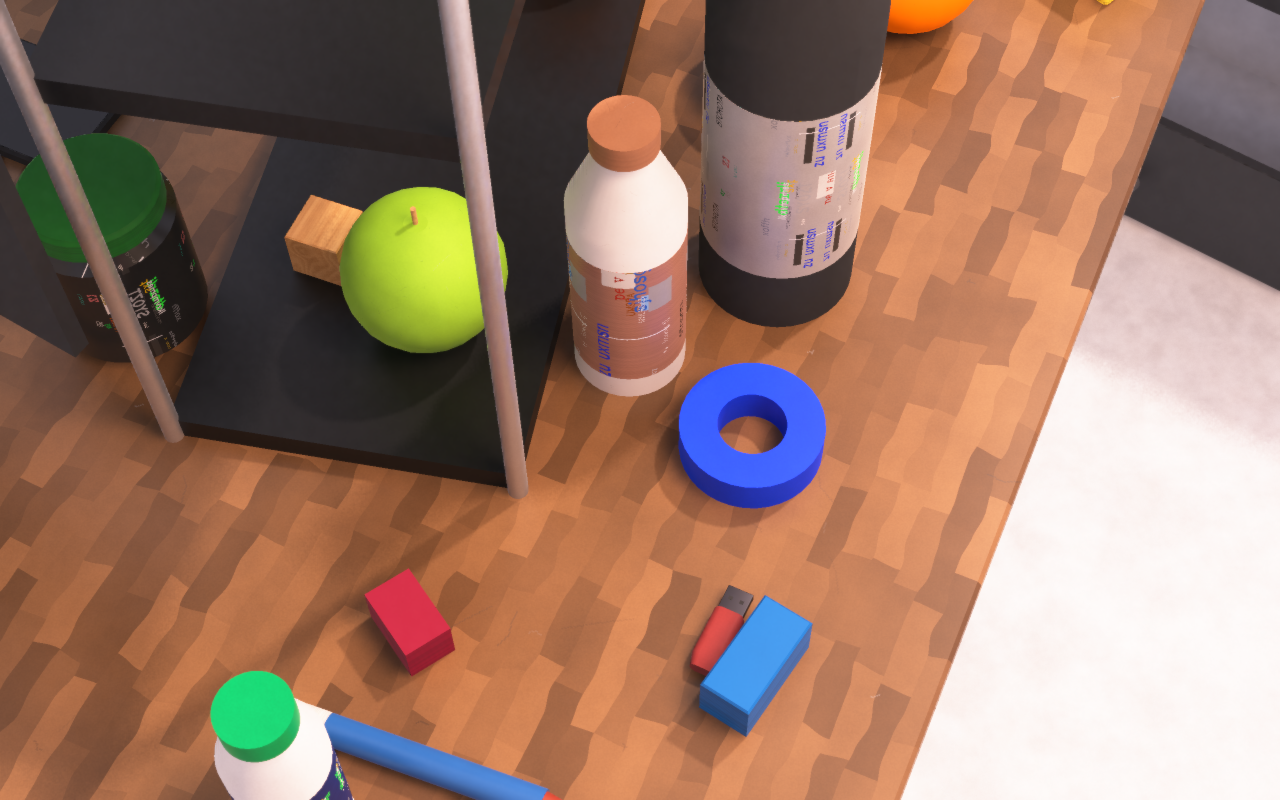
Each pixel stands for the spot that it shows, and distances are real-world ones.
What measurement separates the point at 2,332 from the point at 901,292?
0.44 meters

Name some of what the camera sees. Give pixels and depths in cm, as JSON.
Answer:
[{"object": "block", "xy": [755, 665], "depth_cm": 76.8}, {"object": "bottle", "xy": [627, 252], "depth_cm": 77.5}]

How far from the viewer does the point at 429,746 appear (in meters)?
0.78

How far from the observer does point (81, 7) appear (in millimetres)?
673

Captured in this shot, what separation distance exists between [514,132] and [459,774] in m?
0.34

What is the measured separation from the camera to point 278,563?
2.706 feet

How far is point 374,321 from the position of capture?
82.9cm

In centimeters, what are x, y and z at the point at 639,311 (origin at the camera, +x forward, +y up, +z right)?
(81.2, 3.9, 0.0)

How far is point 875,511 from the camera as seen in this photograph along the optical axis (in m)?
0.84

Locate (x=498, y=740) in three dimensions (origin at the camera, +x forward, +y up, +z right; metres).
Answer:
(0.779, -0.144, -0.060)

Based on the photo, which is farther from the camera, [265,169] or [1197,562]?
[1197,562]

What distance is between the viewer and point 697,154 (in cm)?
95.0

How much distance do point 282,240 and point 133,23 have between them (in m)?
0.24

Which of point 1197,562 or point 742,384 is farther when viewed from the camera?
point 1197,562

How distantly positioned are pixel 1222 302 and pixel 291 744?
150.8cm

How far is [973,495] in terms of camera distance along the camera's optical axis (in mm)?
840

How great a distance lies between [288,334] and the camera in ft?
2.87

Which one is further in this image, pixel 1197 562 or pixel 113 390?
pixel 1197 562
